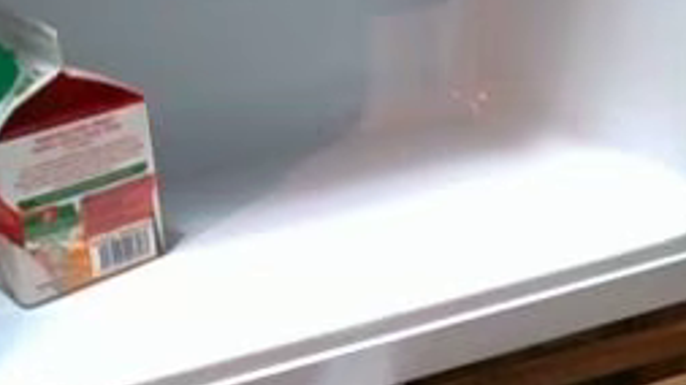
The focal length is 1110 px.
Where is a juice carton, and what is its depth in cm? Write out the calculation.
Position in the image: (47, 145)
Endpoints: (16, 17), (81, 286)
Size in pixels = sqrt((81 - 16)^2 + (286 - 17)^2) = 277 px
Real size ≈ 10.8 cm
Distance from the camera = focal length * real size / size in pixels = 1110 * 10.8 / 277 = 43.3 cm
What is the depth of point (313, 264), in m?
0.464
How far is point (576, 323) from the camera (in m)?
0.453
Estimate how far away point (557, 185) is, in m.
0.507
